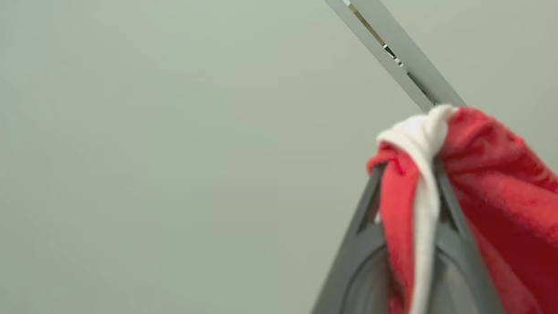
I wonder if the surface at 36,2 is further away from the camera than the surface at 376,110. nope
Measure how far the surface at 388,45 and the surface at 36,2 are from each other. 469 millimetres
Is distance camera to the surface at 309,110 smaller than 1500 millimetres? yep
